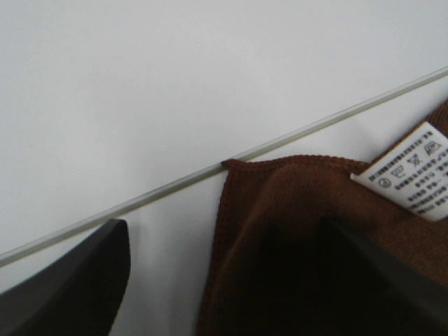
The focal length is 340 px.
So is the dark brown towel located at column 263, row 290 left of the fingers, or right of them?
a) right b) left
a) right
